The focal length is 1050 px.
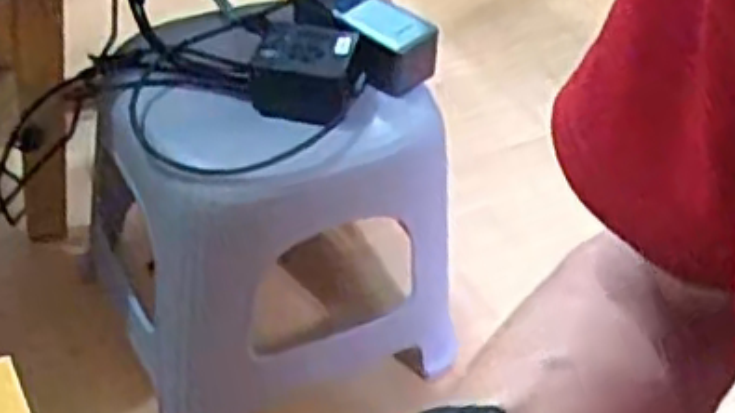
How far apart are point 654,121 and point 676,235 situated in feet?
0.120

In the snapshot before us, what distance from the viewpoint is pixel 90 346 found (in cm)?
124.6

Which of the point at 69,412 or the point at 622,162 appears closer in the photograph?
the point at 622,162

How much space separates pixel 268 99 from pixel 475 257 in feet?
1.586

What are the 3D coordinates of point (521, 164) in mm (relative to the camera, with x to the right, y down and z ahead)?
(207, -56, 1404)

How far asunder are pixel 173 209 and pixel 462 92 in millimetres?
669

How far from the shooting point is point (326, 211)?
87.3cm

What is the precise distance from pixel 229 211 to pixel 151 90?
0.122 m

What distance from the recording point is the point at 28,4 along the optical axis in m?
1.153

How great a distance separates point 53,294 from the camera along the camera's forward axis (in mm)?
1205

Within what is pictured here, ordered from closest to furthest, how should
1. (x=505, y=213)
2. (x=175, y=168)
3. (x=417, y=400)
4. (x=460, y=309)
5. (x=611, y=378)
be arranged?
(x=611, y=378), (x=175, y=168), (x=417, y=400), (x=460, y=309), (x=505, y=213)

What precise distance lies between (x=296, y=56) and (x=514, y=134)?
610 mm

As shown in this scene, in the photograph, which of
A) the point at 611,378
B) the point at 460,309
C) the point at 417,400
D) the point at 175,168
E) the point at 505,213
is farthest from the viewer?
the point at 505,213

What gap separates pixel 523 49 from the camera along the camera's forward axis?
151.0 cm

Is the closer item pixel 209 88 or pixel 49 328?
pixel 209 88

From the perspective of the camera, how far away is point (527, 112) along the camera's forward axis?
4.760 ft

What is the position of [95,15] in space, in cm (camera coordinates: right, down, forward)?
(-36.1, -25.3, 138.2)

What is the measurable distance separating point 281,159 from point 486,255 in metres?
0.513

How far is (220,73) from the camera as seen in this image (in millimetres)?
887

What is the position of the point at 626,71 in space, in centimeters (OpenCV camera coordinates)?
(8.0, -4.2, 32.2)

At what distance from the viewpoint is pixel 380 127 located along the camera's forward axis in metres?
0.864

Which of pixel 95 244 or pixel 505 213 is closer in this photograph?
pixel 95 244

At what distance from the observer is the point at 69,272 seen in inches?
47.03
